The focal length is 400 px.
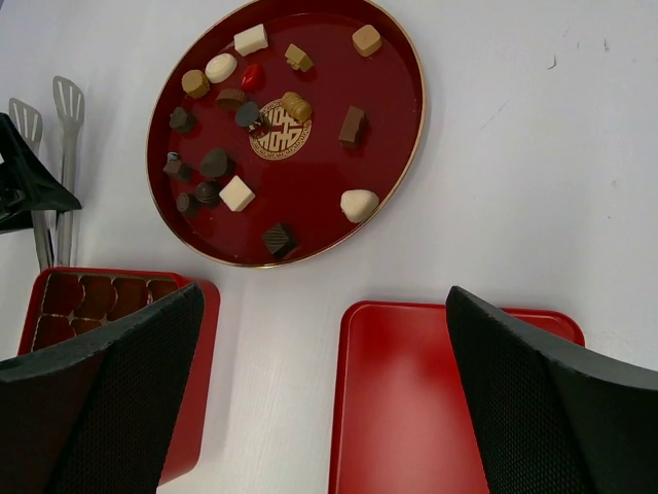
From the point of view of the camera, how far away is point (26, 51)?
591 millimetres

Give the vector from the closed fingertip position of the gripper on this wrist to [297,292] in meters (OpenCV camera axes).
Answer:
(-0.028, 0.025, 0.226)

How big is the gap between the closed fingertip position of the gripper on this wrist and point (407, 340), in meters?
0.205

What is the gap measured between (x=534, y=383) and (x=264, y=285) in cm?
31.9

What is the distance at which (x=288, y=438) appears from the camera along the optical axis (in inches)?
13.72

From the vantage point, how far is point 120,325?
104 millimetres

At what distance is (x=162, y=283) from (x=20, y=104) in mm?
417

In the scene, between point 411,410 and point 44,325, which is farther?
point 44,325

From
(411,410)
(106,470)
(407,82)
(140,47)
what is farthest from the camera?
(140,47)

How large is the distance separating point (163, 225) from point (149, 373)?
0.364 m

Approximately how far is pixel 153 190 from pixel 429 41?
1.041ft

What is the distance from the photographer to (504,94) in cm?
35.5

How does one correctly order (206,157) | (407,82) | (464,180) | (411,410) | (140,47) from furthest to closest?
(140,47), (206,157), (407,82), (464,180), (411,410)

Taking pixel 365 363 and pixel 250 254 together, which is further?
pixel 250 254

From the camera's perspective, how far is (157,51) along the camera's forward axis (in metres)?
0.505

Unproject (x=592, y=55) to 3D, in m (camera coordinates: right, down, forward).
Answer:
(0.223, -0.163, 0.339)

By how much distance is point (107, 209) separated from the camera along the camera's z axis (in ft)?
1.550

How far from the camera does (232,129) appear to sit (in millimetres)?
436

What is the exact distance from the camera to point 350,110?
1.227ft

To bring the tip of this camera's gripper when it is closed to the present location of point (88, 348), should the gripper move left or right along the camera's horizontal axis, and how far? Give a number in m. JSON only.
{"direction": "left", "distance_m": 0.050}

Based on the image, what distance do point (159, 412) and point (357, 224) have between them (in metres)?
0.271

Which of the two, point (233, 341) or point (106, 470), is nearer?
point (106, 470)

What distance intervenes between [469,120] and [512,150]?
4.7cm

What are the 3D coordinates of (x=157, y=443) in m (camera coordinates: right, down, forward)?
(-0.049, 0.055, 0.113)

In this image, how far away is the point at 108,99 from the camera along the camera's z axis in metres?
0.514

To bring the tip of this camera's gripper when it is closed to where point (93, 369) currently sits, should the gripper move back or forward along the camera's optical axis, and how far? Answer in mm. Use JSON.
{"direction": "back", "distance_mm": 68}

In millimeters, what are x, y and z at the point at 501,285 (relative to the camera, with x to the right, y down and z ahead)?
(137, 31, 323)
